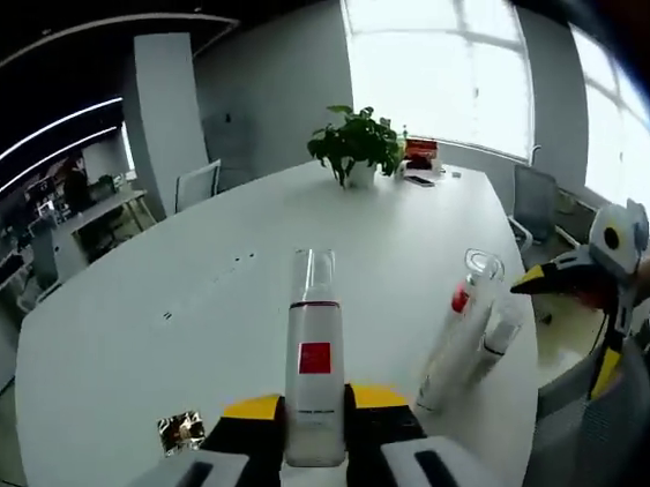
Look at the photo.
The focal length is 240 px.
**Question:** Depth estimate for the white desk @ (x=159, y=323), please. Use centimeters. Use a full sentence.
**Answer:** The white desk lies at roughly 38.5 cm from the camera.

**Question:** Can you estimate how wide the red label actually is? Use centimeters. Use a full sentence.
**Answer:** The true width of the red label is 1.3 cm.

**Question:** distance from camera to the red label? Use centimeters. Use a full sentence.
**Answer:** The red label lies at roughly 10.4 cm from the camera.

